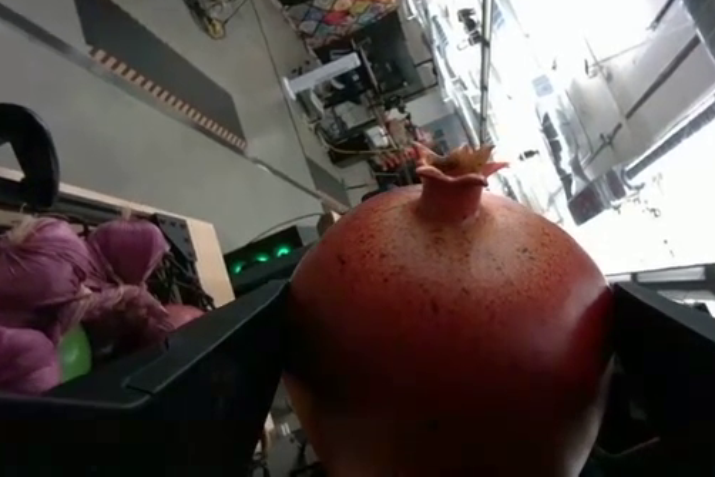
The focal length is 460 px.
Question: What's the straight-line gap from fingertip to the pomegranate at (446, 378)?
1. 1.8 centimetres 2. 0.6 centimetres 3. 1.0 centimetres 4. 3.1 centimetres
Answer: 4.

